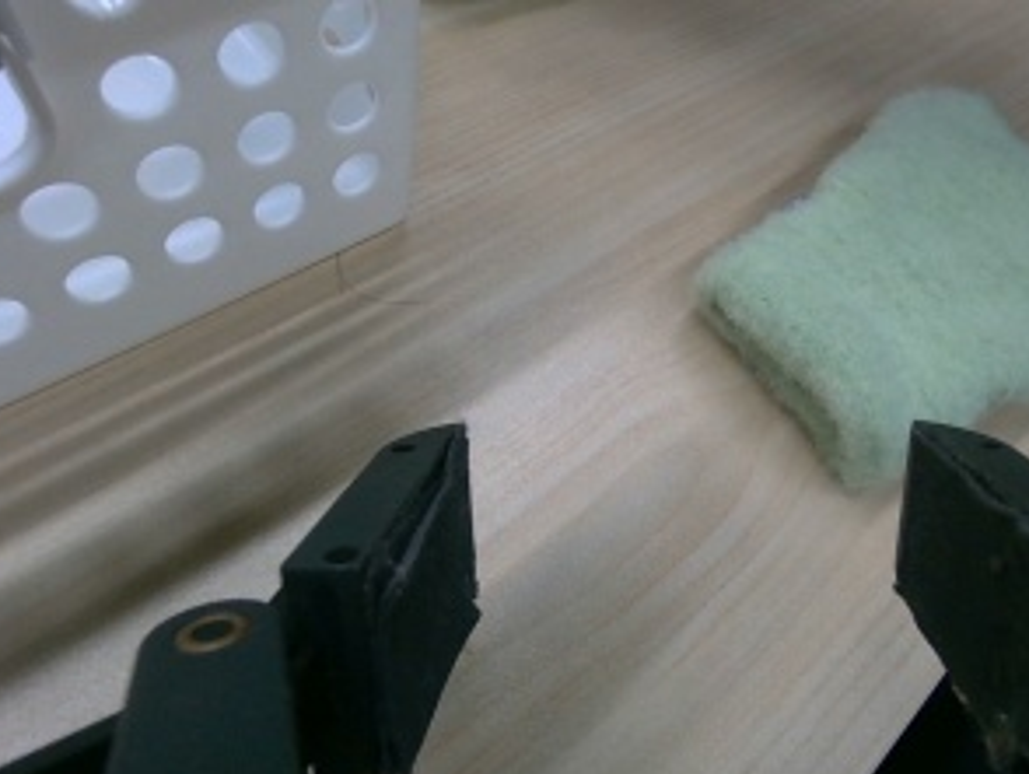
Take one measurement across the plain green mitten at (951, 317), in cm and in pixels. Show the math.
Physical span ≈ 7.3 cm
Edges: (827, 166), (1020, 402)
Apparent span = sqrt((1020 - 827)^2 + (402 - 166)^2) = 305 px
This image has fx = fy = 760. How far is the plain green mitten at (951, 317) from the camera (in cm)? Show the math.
Depth = focal length * physical span / apparent span = 760 * 7.3 / 305 = 18.2 cm
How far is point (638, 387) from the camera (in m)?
0.157
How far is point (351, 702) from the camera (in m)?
0.068
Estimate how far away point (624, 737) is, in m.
0.123
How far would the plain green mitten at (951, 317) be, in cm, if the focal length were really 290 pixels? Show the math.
Depth = focal length * physical span / apparent span = 290 * 7.3 / 305 = 6.9 cm
